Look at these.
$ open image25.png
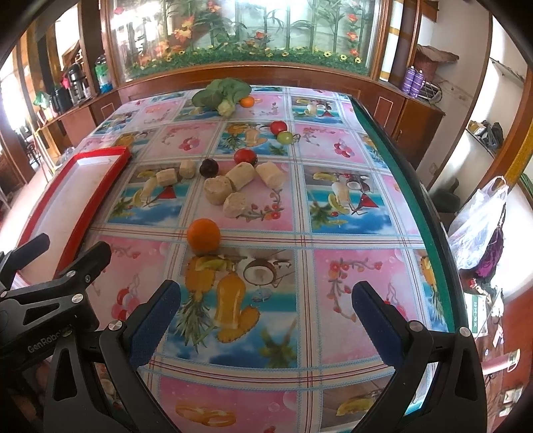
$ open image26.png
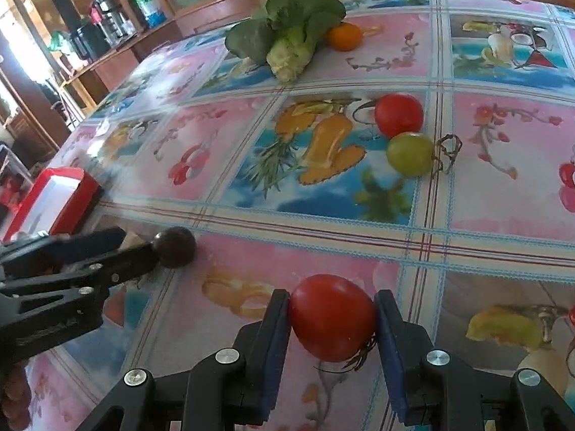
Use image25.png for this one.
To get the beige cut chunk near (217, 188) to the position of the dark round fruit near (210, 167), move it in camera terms 20mm left, 36mm up and 34mm forward.
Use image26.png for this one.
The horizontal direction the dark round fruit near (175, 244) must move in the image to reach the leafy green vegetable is right.
